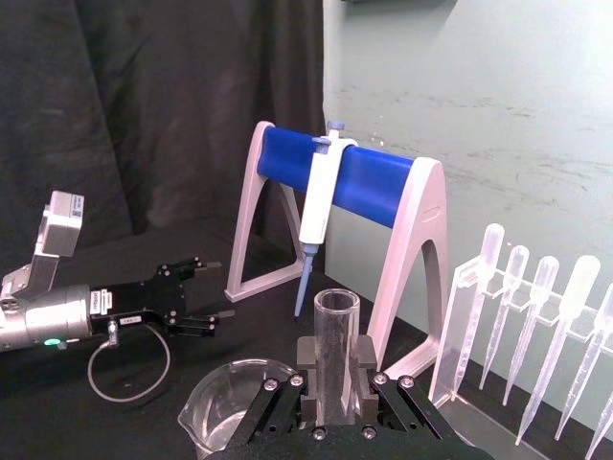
Q: the depth at the spot at pixel (x=261, y=254)?
A: ~751 millimeters
Q: Which object, the spot at pixel (x=364, y=191) or the spot at pixel (x=457, y=29), has more distance to the camera?
A: the spot at pixel (x=457, y=29)
Q: What is the Euclidean distance between the spot at pixel (x=361, y=94) and the spot at pixel (x=457, y=29)?
A: ~254 millimeters
Q: Estimate how far from the lens the spot at pixel (x=510, y=163) is.
A: ~662 millimeters
Q: Tell me the distance between the camera and the spot at pixel (x=361, y=94).
A: ~873 millimeters
